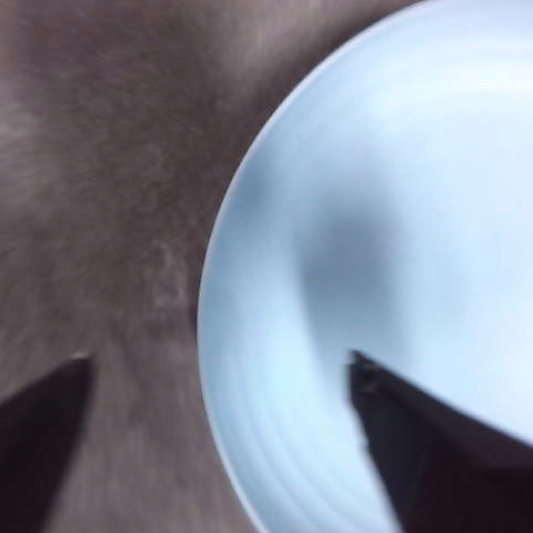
Does the plate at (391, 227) lie on the left-hand or right-hand side of the gripper? Use a full sentence.
Horizontally, the plate is offset from the gripper to the right.
To point directly at the plate, which way does the arm need to shift in the wrist camera view, upward or downward? Use a full sentence.
To be aimed dead at the plate, I should move in my camera view up.
How far forward along the approach axis does the plate sit relative to the gripper's fingertips? Use a full sentence.
Along where the gripper points, the separation between its tips and the plate is 54 mm.
